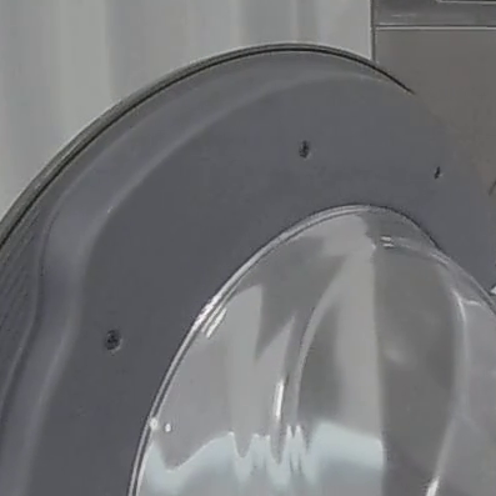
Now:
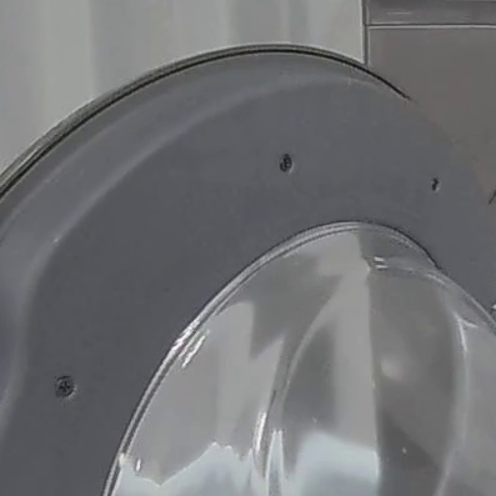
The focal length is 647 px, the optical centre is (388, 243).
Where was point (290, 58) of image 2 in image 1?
[311, 56]
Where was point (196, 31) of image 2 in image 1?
[209, 31]
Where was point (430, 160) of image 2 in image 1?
[433, 151]
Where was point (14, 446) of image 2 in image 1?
[66, 392]
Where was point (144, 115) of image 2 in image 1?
[182, 105]
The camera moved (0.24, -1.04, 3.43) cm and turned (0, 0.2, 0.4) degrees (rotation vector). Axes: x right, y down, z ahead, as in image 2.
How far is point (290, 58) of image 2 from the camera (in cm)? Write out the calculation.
Match in image 1: (311, 56)
Lens distortion: too large to triangulate
Depth: about 29.1 cm
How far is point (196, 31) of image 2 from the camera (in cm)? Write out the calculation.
Match in image 1: (209, 31)
Lens distortion: too large to triangulate
Depth: about 86.5 cm
